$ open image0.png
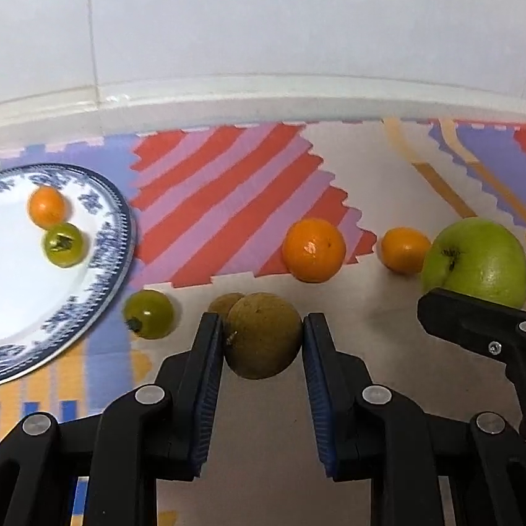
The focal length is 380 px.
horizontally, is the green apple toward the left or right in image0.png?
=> Right.
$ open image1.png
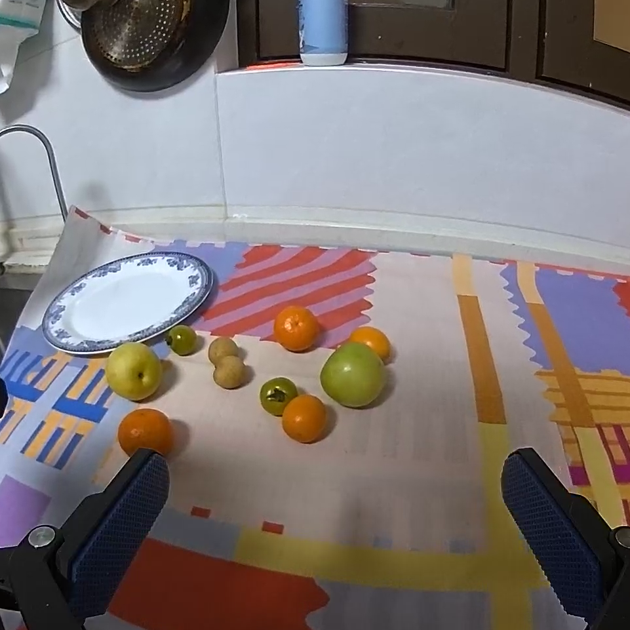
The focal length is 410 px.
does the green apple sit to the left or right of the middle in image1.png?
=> Left.
